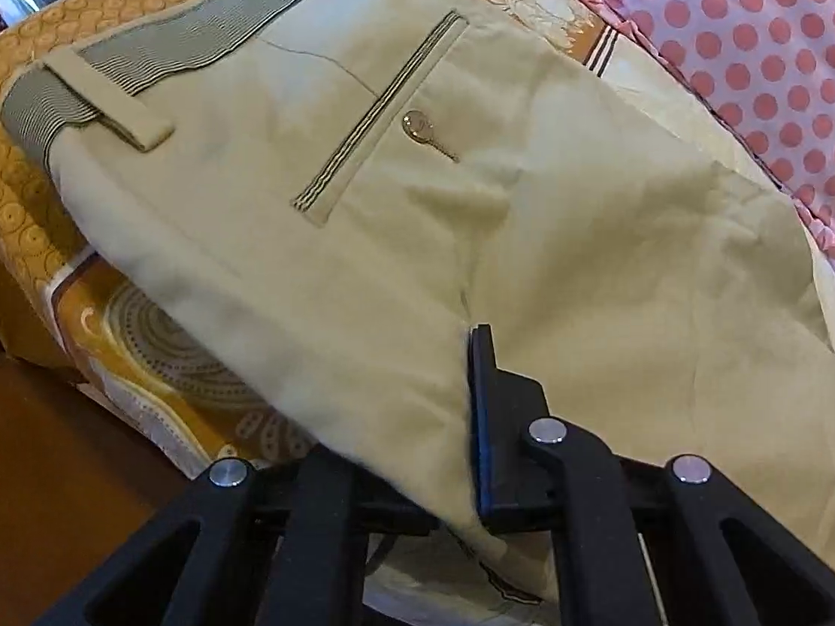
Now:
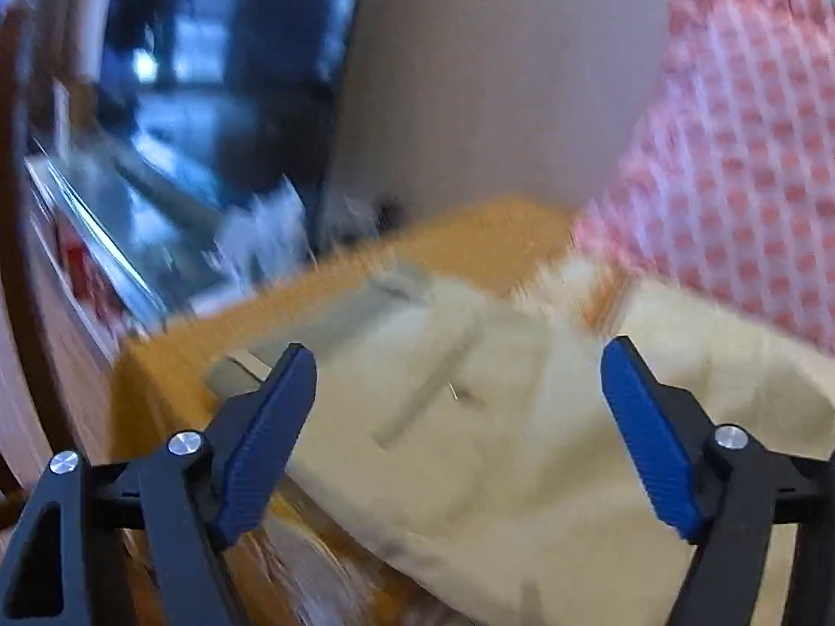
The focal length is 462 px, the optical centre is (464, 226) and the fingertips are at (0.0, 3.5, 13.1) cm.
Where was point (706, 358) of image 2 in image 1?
[707, 158]
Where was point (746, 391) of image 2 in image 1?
[747, 218]
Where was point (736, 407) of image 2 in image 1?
[737, 234]
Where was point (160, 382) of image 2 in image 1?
out of view
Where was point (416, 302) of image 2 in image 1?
out of view
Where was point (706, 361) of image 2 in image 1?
[708, 162]
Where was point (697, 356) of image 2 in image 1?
[698, 152]
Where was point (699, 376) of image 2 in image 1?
[701, 179]
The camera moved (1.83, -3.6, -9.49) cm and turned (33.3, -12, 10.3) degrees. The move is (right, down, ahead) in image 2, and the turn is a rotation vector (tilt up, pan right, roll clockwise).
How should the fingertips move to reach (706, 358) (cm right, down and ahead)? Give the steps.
Match in image 1: (707, 158)
Lens distortion: too large to triangulate
Depth ≈ 30.9 cm
Right of the camera ≈ 18.5 cm
Down from the camera ≈ 10.1 cm
From the fingertips = (right, down, depth) − fingertips = (18.5, 10.1, 30.9) − (0.0, 3.5, 13.1) = (18.5, 6.6, 17.8) cm
Between the fingers? no
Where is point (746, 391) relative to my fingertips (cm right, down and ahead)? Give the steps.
Match in image 1: (747, 218)
Lens distortion: too large to triangulate
Depth ≈ 27.1 cm
Right of the camera ≈ 20.3 cm
Down from the camera ≈ 11.9 cm
From the fingertips = (right, down, depth) − fingertips = (20.3, 11.9, 27.1) − (0.0, 3.5, 13.1) = (20.3, 8.4, 14.0) cm
Between the fingers? no
